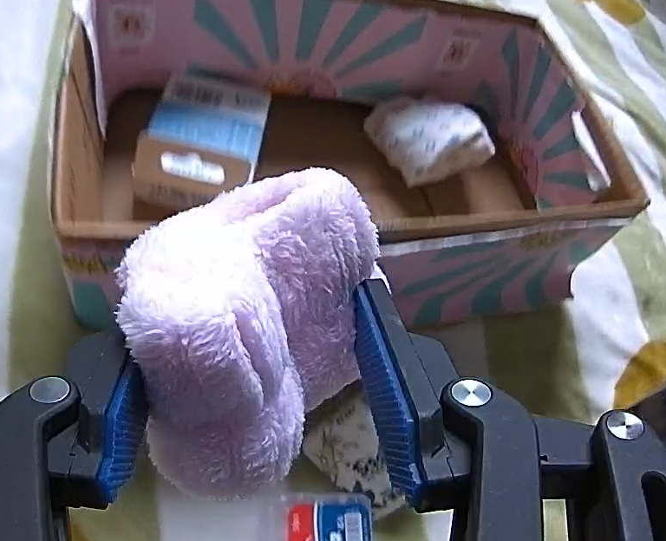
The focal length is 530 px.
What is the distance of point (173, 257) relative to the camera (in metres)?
0.105

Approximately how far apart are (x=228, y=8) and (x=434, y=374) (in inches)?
10.57

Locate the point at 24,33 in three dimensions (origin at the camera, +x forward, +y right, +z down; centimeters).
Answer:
(29.8, -21.4, -16.0)

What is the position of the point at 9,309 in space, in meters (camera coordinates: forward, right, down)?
(0.246, -0.170, 0.028)

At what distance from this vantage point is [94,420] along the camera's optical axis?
7.7 centimetres

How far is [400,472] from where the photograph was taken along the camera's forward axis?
0.271ft

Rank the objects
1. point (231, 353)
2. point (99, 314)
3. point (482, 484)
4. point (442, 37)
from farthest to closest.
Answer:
point (442, 37) > point (99, 314) > point (231, 353) > point (482, 484)

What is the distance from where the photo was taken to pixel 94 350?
94mm

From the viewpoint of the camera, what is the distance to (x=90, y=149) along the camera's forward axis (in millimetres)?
256

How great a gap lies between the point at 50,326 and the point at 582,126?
1.164 feet

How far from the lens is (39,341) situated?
0.812ft

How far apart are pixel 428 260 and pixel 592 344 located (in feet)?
0.663

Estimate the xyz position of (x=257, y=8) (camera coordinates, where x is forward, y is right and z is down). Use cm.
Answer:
(28.8, -4.3, -15.6)

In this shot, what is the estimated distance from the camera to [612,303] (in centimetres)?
37.3

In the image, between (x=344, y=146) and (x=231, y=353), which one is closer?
(x=231, y=353)

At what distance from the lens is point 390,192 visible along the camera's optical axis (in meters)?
0.360

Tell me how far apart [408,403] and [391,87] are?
0.319 m

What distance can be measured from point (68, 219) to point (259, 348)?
0.134 meters

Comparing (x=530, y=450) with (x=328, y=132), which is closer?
(x=530, y=450)

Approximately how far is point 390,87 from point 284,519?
0.291 metres

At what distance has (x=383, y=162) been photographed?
1.205 feet

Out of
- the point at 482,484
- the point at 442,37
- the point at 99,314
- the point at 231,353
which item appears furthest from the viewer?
the point at 442,37

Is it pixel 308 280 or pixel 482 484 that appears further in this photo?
pixel 308 280
